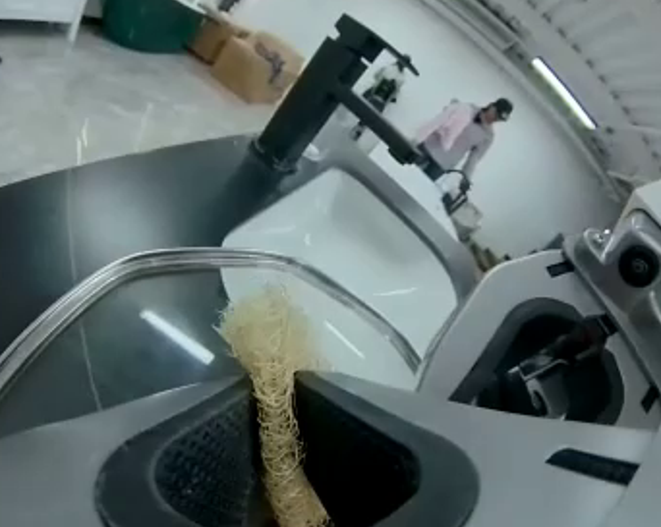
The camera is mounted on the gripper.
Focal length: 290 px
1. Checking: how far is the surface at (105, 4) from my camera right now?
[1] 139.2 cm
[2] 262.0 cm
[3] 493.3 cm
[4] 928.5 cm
1
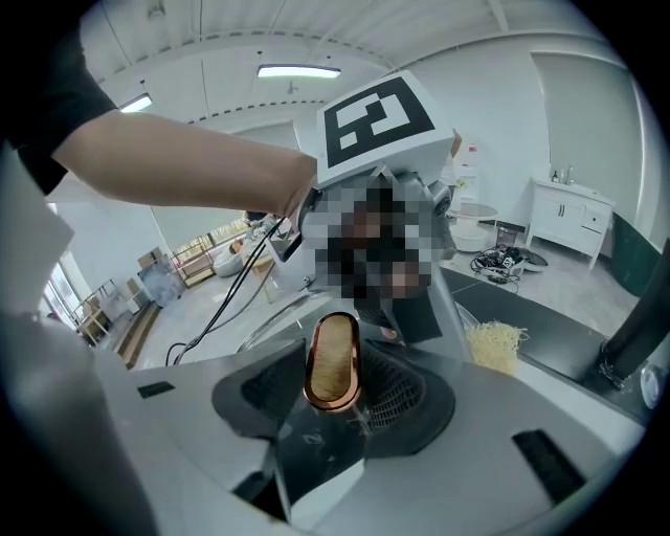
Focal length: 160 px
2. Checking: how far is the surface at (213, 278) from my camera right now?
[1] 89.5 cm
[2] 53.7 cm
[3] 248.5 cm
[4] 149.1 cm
3
